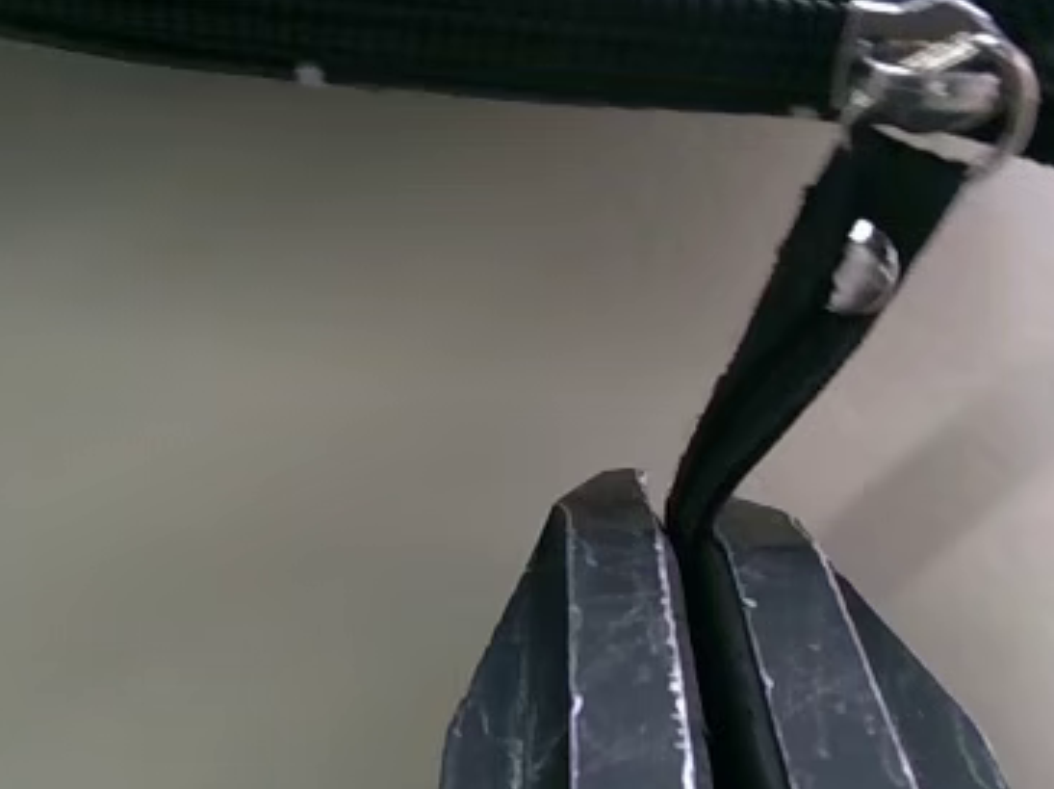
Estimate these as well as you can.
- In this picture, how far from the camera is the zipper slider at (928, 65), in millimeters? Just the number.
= 72
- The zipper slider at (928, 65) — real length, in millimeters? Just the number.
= 13
